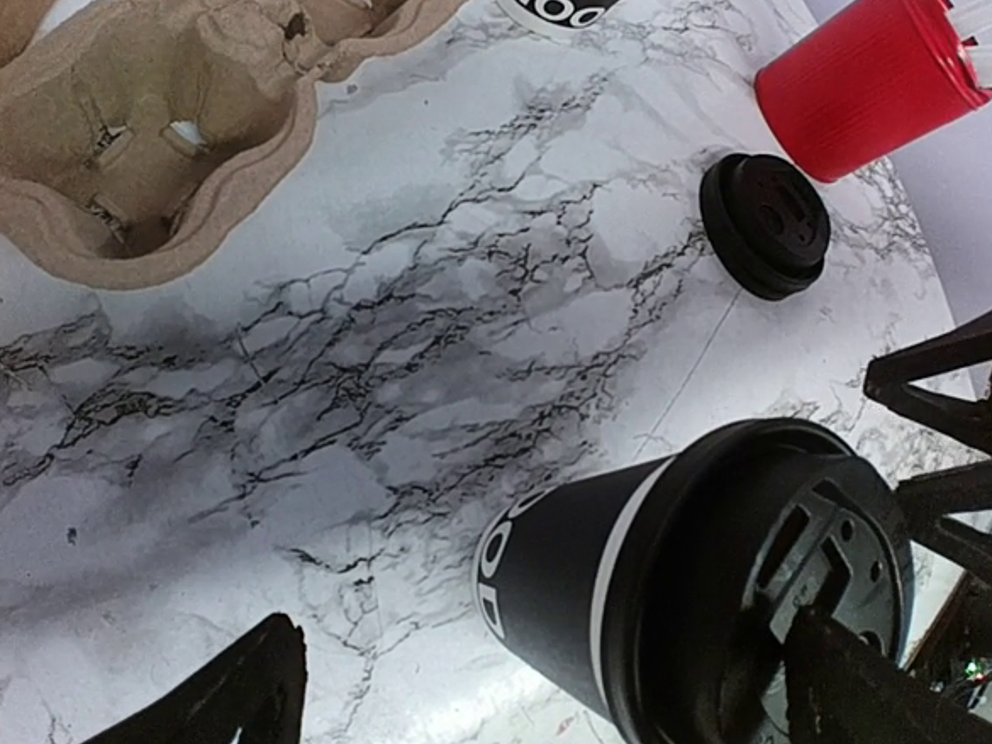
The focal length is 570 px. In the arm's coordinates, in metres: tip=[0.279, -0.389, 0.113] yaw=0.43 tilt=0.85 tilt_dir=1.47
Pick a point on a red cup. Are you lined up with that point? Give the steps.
Red cup: at (884, 73)
Going straight down, the gripper lands at: (394, 582)
Error right in the picture ≈ 0.254 m
Error up in the picture ≈ 0.269 m
Picture right, in the arm's axes = (cos(yaw), sin(yaw)) = (cos(0.43), sin(0.43)) = (0.909, 0.417)
Picture up, in the arm's axes = (-sin(yaw), cos(yaw)) = (-0.417, 0.909)
Move = error right × picture right + error up × picture up = 0.254 × (0.909, 0.417) + 0.269 × (-0.417, 0.909) = (0.119, 0.350) m
New position = tip + move = (0.279, -0.389) + (0.119, 0.350) = (0.398, -0.039) m
Length of the move = √(0.119² + 0.350²) = 0.370 m
Lined up (within 0.02 m)? 0.370 ≥ 0.02, so no
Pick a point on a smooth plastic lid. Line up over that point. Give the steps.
Smooth plastic lid: at (767, 217)
Going straight down, the gripper lands at: (394, 582)
Error right in the picture ≈ 0.185 m
Error up in the picture ≈ 0.173 m
Picture right, in the arm's axes = (cos(yaw), sin(yaw)) = (cos(0.43), sin(0.43)) = (0.909, 0.417)
Picture up, in the arm's axes = (-sin(yaw), cos(yaw)) = (-0.417, 0.909)
Move = error right × picture right + error up × picture up = 0.185 × (0.909, 0.417) + 0.173 × (-0.417, 0.909) = (0.096, 0.234) m
New position = tip + move = (0.279, -0.389) + (0.096, 0.234) = (0.375, -0.155) m
Length of the move = √(0.096² + 0.234²) = 0.253 m
Lined up already (within 0.02 m)? 0.253 ≥ 0.02, so no
